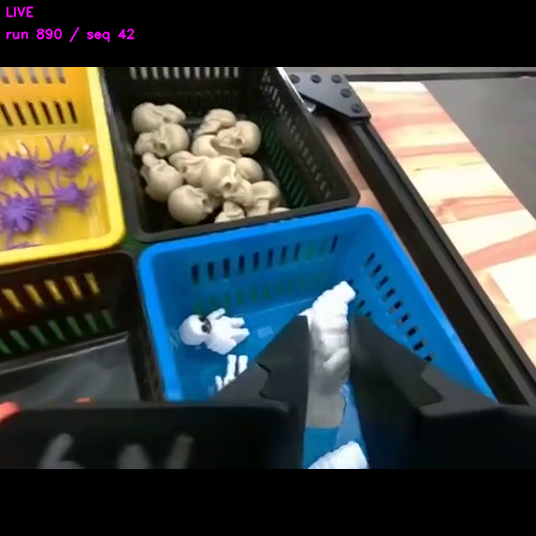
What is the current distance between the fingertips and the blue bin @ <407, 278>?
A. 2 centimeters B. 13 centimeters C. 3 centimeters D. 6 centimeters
D

